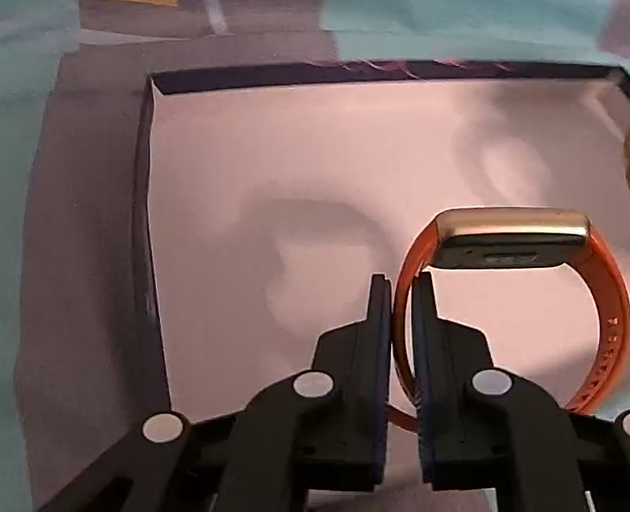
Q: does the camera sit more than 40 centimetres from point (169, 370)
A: No.
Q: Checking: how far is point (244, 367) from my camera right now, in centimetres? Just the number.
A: 17.9
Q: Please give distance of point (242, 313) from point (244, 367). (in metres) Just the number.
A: 0.022
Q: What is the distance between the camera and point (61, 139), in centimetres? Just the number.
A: 22.0
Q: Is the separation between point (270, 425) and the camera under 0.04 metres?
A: No.
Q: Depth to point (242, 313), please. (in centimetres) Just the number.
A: 19.0
